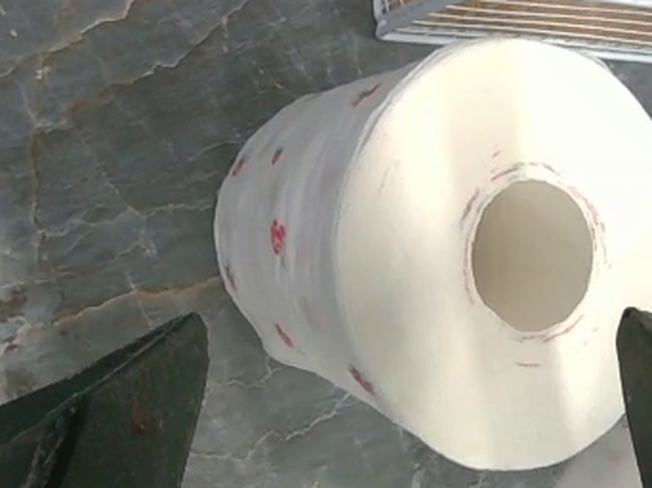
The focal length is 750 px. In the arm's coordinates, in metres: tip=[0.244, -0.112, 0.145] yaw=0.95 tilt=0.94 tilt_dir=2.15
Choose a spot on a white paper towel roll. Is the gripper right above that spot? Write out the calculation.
White paper towel roll: at (443, 229)
Spot straight below the gripper: (372, 315)
Gap right in the picture ~ 0.018 m
Gap up in the picture ~ 0.018 m
Picture right, in the arm's axes = (cos(yaw), sin(yaw)) = (cos(0.95), sin(0.95)) = (0.582, 0.813)
Picture up, in the arm's axes = (-sin(yaw), cos(yaw)) = (-0.813, 0.582)
Move = gap right * picture right + gap up * picture up = 0.018 * (0.582, 0.813) + 0.018 * (-0.813, 0.582) = (-0.004, 0.025) m
New position = tip + move = (0.244, -0.112) + (-0.004, 0.025) = (0.240, -0.087) m
Distance to move = sqrt((-0.004)**2 + 0.025**2) = 0.025 m
Lined up (within 0.02 m)? 0.025 >= 0.02, so no
